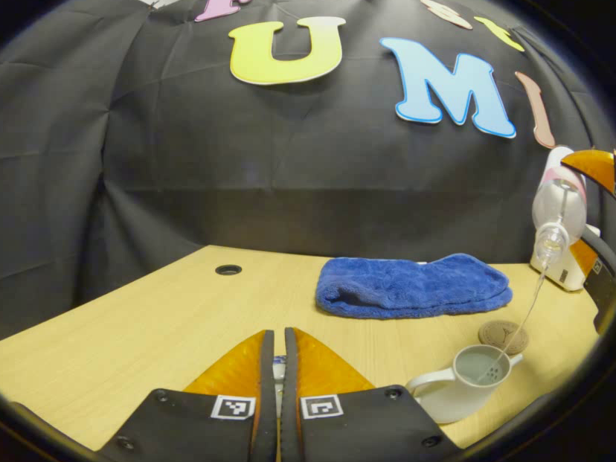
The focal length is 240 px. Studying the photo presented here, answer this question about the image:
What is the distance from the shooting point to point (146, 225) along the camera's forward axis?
2.058 feet

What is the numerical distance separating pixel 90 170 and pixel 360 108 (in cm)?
78.9

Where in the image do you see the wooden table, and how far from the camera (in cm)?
(158,326), 26.0 cm

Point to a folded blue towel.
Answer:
(411, 286)

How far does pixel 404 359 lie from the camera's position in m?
0.236

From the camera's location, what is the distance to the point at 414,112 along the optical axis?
0.495 meters

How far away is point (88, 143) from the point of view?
0.431m

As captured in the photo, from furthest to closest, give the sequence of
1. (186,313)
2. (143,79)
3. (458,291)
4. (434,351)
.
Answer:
(143,79) → (458,291) → (186,313) → (434,351)

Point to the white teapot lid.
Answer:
(279, 367)

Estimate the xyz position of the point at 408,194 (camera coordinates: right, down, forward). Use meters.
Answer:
(0.250, -0.100, 0.549)

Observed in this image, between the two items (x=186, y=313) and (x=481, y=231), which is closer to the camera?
(x=186, y=313)

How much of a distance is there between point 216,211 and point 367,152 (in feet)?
1.436

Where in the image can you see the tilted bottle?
(556, 210)

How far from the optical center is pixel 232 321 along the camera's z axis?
12.35 inches

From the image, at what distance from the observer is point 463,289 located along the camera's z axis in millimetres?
346

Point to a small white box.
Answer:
(560, 274)

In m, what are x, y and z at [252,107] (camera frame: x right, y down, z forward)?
(-0.135, -0.369, 0.537)

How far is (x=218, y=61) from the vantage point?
0.492 meters

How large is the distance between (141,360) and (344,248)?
1.737ft

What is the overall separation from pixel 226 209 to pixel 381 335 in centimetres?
51.9

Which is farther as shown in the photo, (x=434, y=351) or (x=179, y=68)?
(x=179, y=68)

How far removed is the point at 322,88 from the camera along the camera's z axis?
0.513 m
